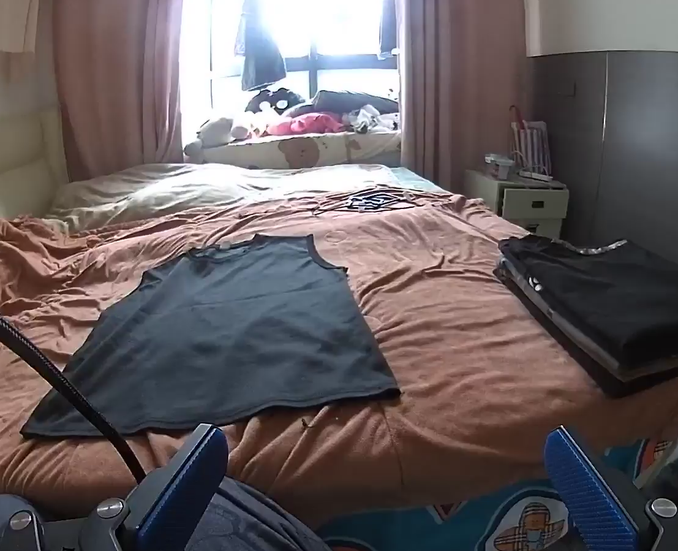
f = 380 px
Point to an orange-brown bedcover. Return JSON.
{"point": [452, 347]}
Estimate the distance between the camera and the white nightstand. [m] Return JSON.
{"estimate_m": 1.60}
